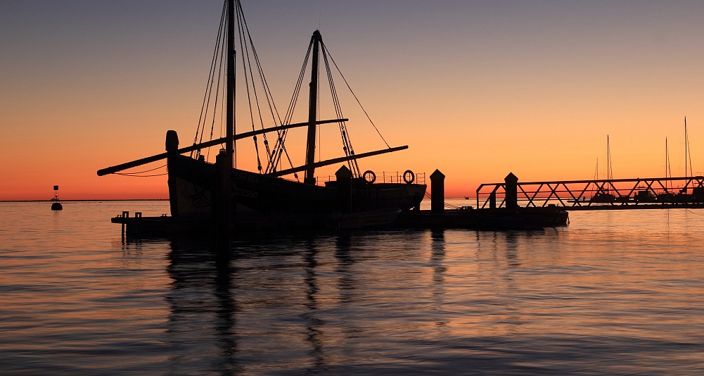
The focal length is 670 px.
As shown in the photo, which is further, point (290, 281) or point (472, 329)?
point (290, 281)

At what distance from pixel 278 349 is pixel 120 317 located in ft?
16.0

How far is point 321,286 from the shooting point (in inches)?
766

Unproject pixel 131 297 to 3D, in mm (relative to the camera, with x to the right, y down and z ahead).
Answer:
(-5708, 2836, 17359)

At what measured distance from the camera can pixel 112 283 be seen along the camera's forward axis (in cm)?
2053

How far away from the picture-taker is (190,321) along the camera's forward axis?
13781mm

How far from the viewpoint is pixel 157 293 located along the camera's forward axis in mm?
18188

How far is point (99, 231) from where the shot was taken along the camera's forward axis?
60.3 m

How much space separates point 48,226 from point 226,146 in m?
41.8

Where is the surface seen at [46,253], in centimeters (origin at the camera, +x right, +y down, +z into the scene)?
(-1550, 334, 3400)

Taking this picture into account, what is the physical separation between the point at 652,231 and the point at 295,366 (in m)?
53.0

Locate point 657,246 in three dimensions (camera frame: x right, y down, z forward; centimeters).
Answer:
(1661, 320, 3644)

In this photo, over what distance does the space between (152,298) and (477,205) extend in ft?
137

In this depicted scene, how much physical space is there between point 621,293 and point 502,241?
861 inches

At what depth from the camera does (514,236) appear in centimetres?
4359

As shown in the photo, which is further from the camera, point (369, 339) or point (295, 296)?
point (295, 296)

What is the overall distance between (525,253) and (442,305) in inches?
634

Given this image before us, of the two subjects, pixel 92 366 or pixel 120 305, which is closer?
pixel 92 366

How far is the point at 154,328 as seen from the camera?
1298 centimetres

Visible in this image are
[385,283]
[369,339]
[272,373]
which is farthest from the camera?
[385,283]

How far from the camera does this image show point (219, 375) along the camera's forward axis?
948 centimetres

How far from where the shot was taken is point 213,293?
17906 millimetres

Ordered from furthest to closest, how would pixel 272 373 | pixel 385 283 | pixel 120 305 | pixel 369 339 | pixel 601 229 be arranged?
pixel 601 229 → pixel 385 283 → pixel 120 305 → pixel 369 339 → pixel 272 373
